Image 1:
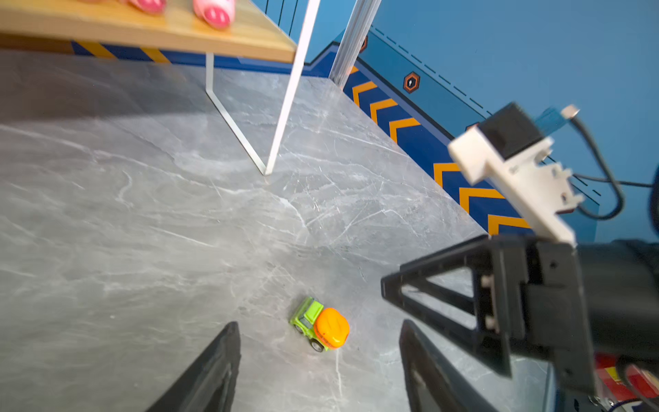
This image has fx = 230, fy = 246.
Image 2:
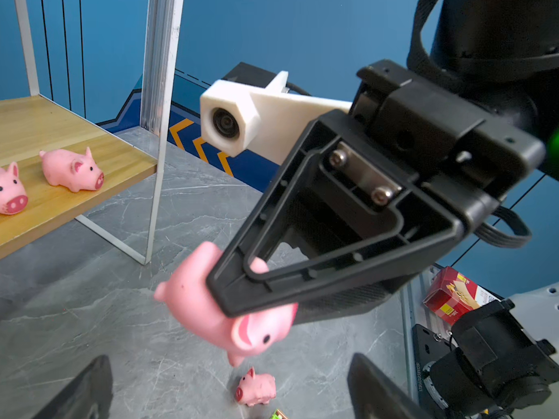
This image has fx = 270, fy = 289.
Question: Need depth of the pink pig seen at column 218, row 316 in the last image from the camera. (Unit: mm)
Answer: 87

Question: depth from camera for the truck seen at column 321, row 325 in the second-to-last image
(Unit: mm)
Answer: 206

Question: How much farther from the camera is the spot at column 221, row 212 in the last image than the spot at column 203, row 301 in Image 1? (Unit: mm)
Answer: 332

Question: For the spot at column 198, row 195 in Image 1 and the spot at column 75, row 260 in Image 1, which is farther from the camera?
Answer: spot at column 198, row 195 in Image 1

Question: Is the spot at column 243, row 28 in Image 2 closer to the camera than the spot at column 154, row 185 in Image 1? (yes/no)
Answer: no

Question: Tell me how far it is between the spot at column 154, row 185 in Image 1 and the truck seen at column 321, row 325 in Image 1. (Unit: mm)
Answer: 233

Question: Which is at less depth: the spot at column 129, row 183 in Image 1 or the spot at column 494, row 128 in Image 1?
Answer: spot at column 494, row 128 in Image 1

